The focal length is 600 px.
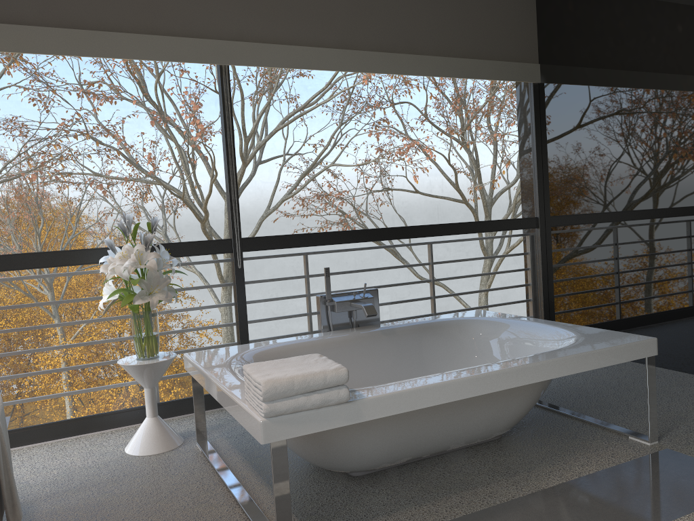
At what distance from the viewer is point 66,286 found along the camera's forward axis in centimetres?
3399

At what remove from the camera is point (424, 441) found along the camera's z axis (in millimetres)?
2662

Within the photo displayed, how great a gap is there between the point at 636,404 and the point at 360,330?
5.34ft

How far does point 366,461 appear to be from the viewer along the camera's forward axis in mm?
2584

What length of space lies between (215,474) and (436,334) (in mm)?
1512

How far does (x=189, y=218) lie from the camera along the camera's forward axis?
5.35 m

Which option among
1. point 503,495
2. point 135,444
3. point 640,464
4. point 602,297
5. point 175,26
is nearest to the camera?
point 503,495

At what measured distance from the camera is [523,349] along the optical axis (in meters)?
3.37

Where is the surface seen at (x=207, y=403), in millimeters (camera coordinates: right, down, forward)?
(-892, 948, 3832)

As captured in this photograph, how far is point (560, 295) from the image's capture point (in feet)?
16.2

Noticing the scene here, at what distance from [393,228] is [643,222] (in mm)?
1738

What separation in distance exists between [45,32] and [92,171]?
563 inches

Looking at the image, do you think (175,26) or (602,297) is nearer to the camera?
(175,26)

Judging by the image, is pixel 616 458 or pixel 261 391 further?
pixel 616 458

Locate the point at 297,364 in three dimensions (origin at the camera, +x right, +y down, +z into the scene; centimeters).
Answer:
(-18, 40, 221)

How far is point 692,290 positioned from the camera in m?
3.90

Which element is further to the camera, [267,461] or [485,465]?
[267,461]

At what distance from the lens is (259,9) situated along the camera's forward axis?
3.90 meters

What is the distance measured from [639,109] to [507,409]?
252 centimetres

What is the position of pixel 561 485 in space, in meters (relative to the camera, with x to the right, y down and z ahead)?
(0.89, 0.95, 2.48)

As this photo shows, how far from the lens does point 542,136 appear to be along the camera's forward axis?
4.97 meters

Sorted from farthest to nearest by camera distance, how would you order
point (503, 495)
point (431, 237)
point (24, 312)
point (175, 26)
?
point (24, 312) > point (431, 237) > point (175, 26) > point (503, 495)

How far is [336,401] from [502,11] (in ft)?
12.6
